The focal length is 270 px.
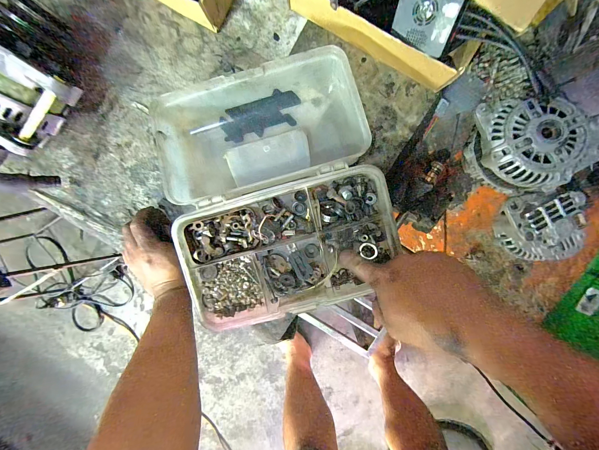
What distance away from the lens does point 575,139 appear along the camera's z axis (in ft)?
1.250

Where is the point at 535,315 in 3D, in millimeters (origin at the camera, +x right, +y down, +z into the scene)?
(475, 182, 540)

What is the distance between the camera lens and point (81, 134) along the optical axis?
0.447 meters

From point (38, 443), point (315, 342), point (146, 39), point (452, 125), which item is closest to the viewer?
point (146, 39)

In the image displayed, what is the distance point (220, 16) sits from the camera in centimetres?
40.8

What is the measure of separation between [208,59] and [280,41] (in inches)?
4.70

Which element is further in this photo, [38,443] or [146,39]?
[38,443]

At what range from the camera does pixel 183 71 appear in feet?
1.422

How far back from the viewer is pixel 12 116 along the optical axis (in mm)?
350

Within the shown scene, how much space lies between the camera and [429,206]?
43.0cm

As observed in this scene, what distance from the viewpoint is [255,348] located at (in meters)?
1.051

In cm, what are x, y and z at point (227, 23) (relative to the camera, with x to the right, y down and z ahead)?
(-11.3, -31.6, 42.3)

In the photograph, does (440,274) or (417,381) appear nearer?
(440,274)

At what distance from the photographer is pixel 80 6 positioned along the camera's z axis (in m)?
0.425

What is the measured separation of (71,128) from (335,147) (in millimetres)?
435

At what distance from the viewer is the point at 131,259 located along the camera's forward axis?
1.347ft

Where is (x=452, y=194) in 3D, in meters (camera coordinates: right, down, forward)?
(0.294, -0.059, 0.513)

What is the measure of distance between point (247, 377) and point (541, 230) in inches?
41.22

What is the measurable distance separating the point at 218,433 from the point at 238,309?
1056 millimetres

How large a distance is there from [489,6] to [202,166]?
1.306 ft

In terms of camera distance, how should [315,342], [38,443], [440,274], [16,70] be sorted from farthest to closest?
[38,443]
[315,342]
[16,70]
[440,274]

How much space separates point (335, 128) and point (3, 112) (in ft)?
1.461

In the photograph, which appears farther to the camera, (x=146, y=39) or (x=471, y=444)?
(x=471, y=444)
